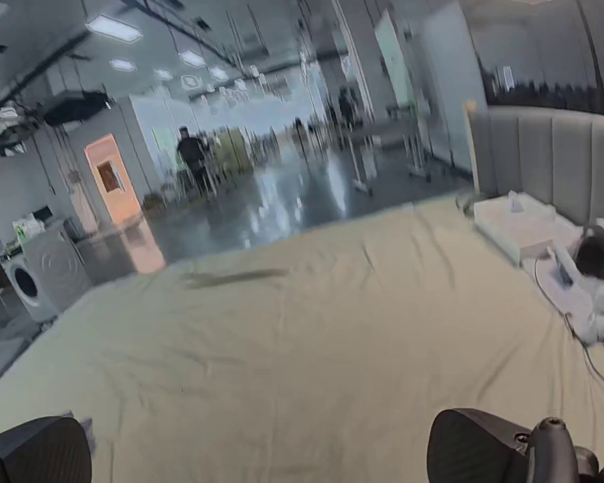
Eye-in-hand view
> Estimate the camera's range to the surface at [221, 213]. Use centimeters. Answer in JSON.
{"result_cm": 435.4}
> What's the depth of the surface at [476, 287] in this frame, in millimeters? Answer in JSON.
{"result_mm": 635}
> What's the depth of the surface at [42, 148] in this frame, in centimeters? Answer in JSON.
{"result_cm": 552.5}
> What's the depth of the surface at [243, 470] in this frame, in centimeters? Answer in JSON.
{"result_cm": 35.6}
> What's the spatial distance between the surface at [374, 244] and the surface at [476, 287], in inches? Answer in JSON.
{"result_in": 15.4}
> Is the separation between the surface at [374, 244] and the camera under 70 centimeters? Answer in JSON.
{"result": false}
